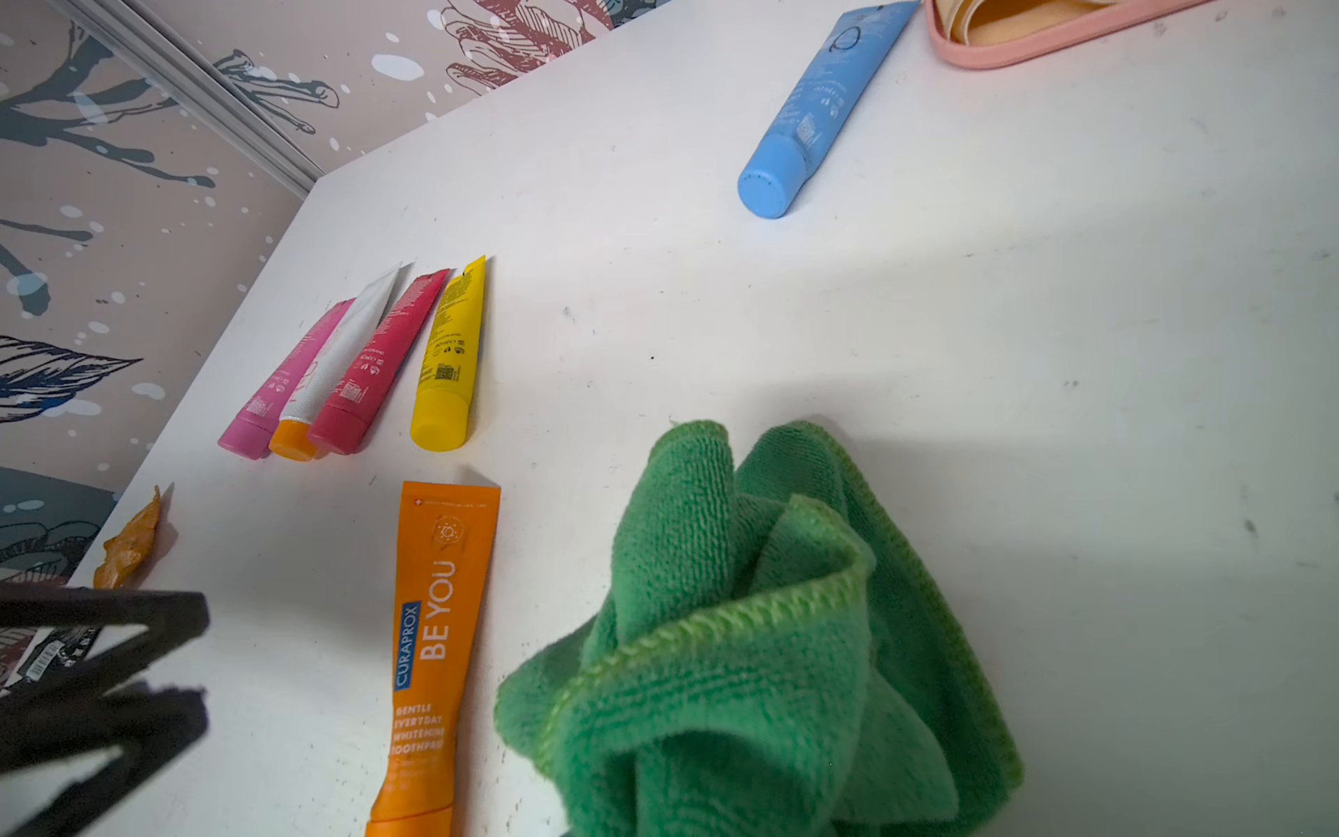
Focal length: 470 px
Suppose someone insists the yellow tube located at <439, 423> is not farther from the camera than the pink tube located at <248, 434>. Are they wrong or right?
right
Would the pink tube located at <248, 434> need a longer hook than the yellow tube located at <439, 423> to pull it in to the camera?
yes
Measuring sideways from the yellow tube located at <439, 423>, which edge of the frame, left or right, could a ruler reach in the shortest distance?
left
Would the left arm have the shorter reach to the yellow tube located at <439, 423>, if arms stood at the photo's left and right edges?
yes
